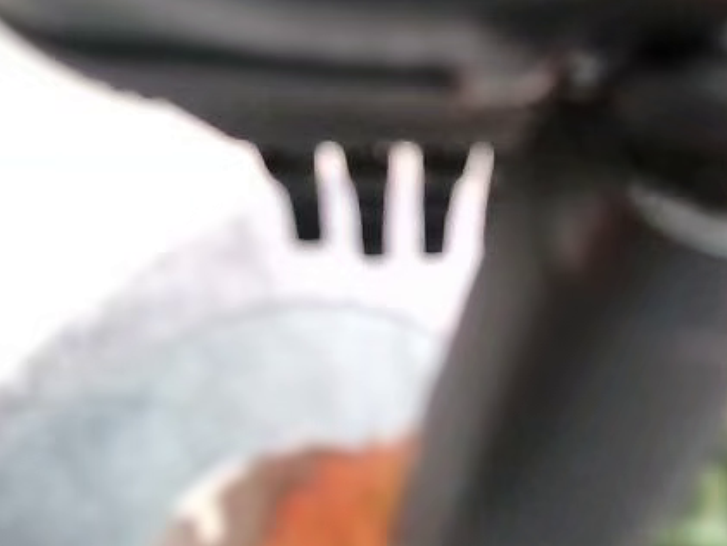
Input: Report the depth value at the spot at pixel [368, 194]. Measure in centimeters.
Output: 13.8
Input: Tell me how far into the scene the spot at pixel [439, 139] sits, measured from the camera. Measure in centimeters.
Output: 6.7
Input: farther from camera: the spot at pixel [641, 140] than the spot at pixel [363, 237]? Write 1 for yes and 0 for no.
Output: 0
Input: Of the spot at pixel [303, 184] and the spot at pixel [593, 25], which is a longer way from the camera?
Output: spot at pixel [303, 184]
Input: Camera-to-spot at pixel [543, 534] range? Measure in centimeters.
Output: 6.7
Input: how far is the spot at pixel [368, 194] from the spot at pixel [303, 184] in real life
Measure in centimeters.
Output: 1.7
